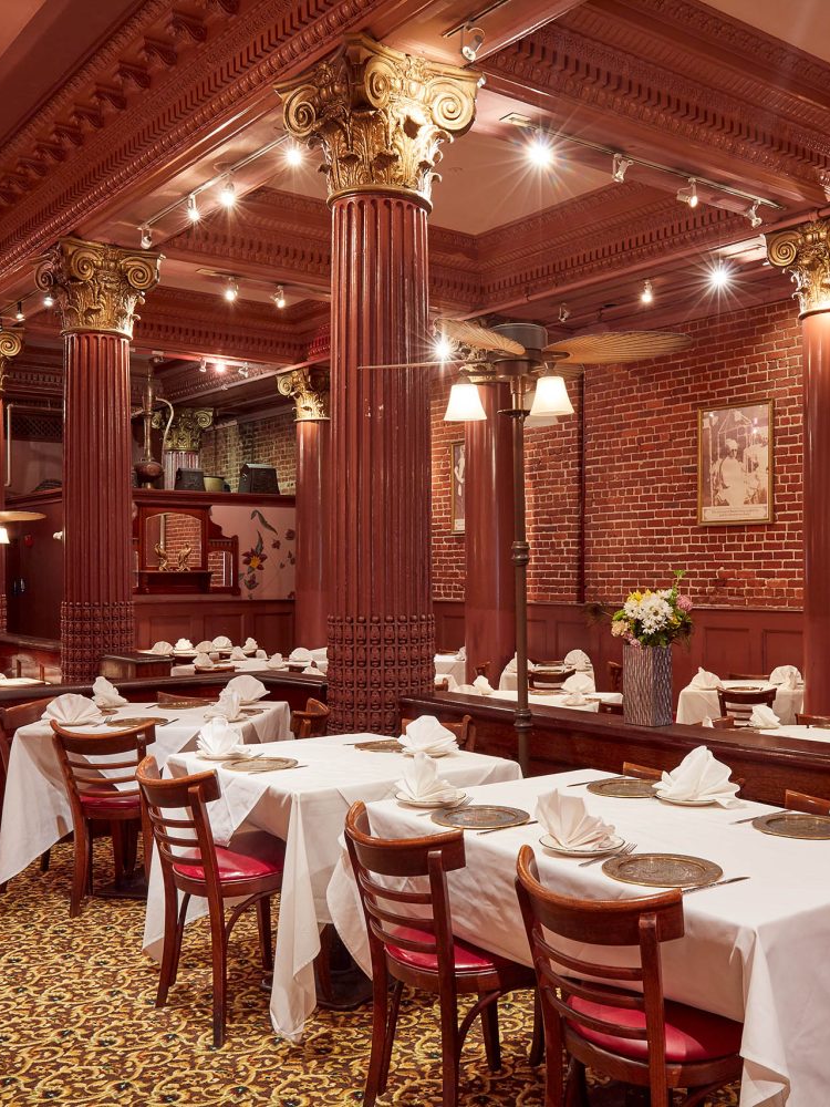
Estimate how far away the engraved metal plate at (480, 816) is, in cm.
316.4
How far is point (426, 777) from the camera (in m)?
3.371
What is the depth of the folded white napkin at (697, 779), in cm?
337.9
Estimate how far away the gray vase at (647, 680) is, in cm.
451.6
